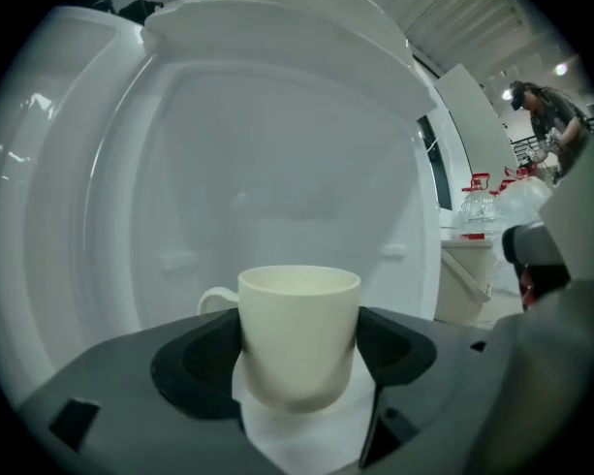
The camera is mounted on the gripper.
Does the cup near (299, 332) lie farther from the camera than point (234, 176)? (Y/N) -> N
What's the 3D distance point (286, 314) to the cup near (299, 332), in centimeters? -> 1.0 centimeters
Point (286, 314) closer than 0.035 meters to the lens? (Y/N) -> N
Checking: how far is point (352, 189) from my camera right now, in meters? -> 0.199 meters
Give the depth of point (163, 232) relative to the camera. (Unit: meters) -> 0.185 meters
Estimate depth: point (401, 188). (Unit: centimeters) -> 14.4 centimeters
